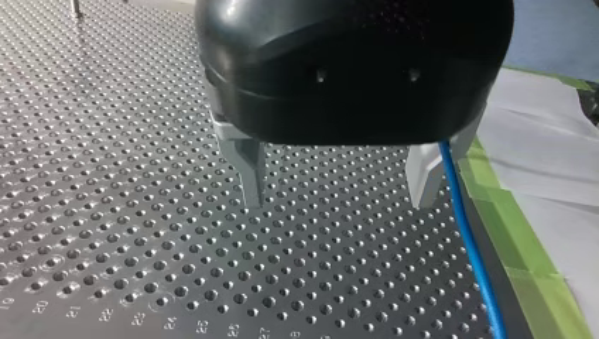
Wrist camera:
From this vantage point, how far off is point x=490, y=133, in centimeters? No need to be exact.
roughly 58 centimeters
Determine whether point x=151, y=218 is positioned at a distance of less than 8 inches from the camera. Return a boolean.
false
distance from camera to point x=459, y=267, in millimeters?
roughly 354 millimeters
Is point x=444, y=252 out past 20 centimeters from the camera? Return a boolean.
true
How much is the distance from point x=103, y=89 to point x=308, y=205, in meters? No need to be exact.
roughly 0.28 meters
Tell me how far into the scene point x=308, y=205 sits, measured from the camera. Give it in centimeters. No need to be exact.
roughly 39 centimeters
